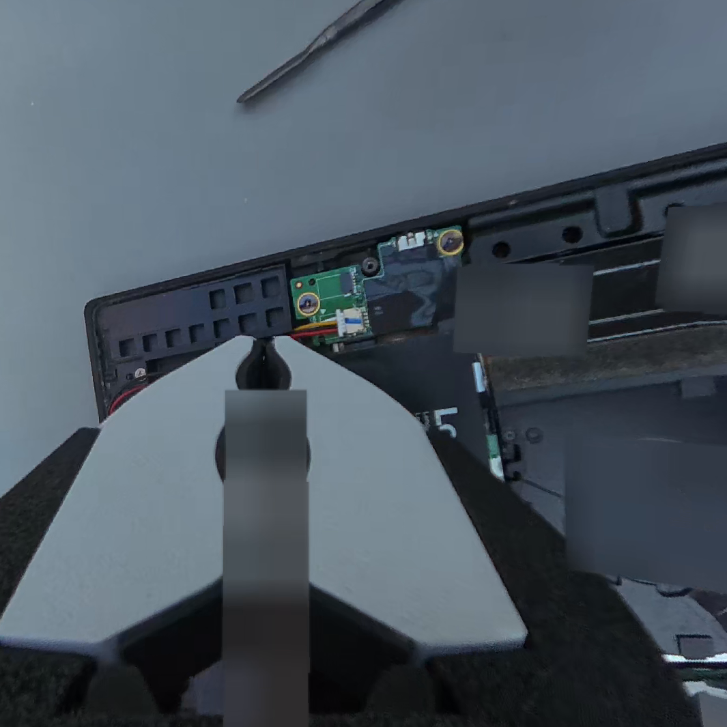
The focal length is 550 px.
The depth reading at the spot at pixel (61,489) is 0.075 m.
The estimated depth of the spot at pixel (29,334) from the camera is 0.167 m.
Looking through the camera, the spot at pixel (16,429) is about 0.166 m away.
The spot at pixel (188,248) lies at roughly 0.162 m from the camera.
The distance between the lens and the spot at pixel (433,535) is 0.078 m.
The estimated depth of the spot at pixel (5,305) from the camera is 0.169 m.
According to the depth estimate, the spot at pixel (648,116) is 0.150 m from the camera.
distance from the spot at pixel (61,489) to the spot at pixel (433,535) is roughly 0.055 m
